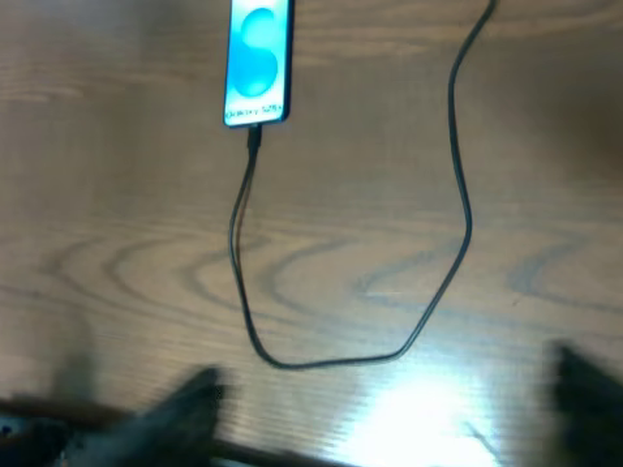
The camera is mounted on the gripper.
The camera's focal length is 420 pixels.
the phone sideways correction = left 119 millimetres
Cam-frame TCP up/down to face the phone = up
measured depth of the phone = 435 millimetres
